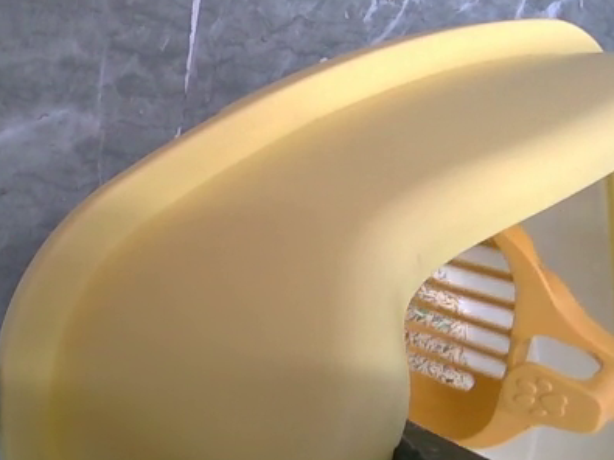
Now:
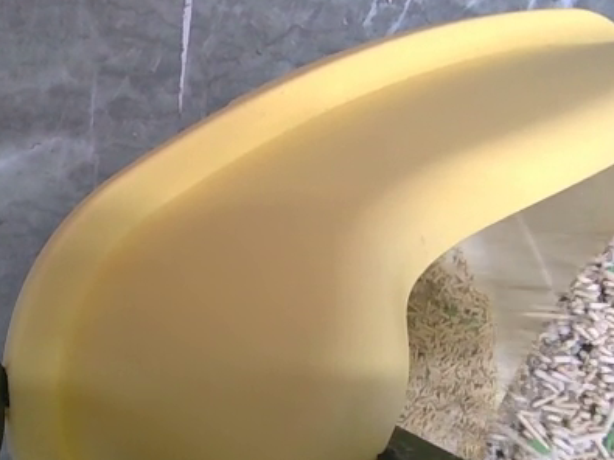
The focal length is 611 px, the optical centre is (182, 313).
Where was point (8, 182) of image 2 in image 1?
[14, 152]
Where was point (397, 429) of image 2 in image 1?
on the gripper
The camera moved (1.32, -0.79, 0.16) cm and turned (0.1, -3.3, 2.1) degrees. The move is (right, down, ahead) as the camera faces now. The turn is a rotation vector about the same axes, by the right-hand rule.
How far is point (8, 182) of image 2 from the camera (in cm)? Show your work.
Match in image 1: (14, 152)
Lens distortion: small
Without the rotation = (14, 152) rotated by (-0.1, 3.3, -2.1) degrees = (46, 161)
Disparity in x = 46 - 8 = 38 px
Pixels from centre = 46 - 182 = -136 px
Depth = (focal length · move right - pixels from centre · move ahead) / disparity = (611 · 1.32 - (-136) · 0.16) / 38 = (806.52 - (-21.76)) / 38 = 828.28 / 38 = 21.8 cm
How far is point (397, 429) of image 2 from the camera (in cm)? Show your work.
Match in image 1: it moves with the camera, so can't triangulate
Estimated depth ≈ 10.7 cm
